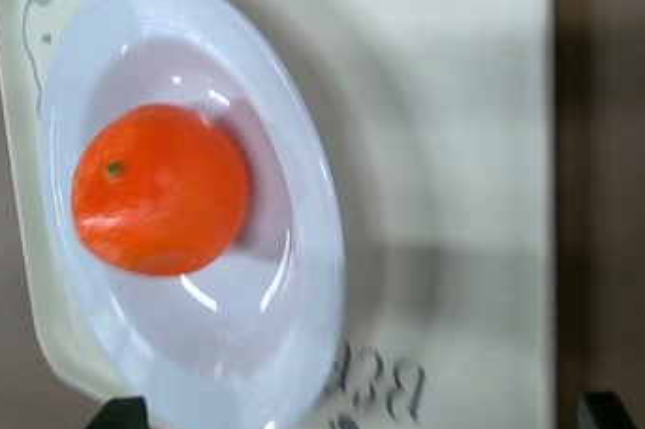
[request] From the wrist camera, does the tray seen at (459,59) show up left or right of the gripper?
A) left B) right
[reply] B
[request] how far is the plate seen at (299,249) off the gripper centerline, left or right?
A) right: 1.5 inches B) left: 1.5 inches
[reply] B
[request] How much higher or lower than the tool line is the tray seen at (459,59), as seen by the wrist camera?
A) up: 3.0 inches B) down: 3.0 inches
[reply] A
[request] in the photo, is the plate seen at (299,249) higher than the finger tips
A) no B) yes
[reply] B
